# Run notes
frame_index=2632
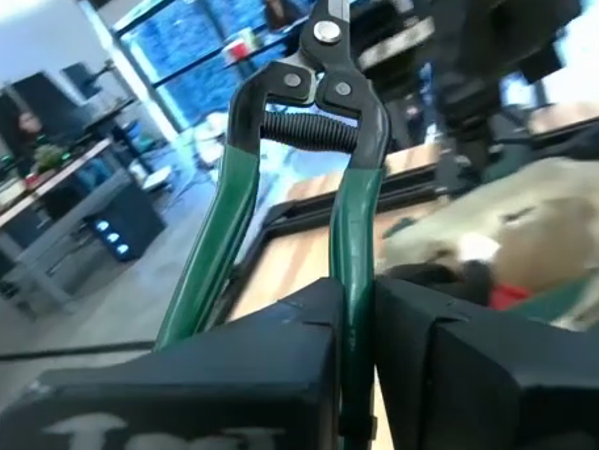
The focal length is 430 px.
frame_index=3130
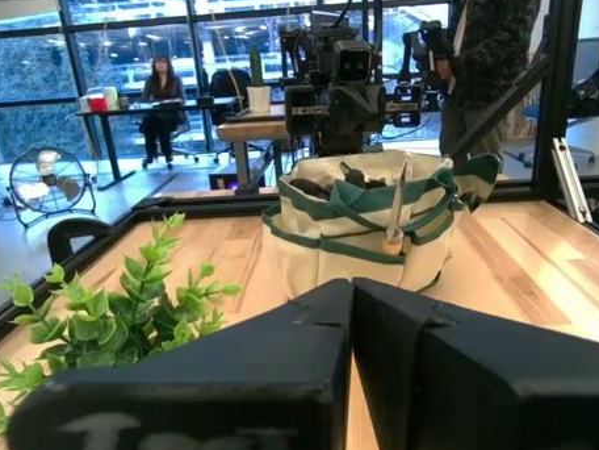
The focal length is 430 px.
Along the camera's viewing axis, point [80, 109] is 4268 mm out.
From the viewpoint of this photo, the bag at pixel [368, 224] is 367 mm away.
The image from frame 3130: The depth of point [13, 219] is 3709 mm.
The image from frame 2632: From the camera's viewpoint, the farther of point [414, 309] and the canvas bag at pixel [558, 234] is the canvas bag at pixel [558, 234].
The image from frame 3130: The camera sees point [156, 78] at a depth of 4280 mm.
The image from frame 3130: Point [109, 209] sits 3599 mm from the camera.
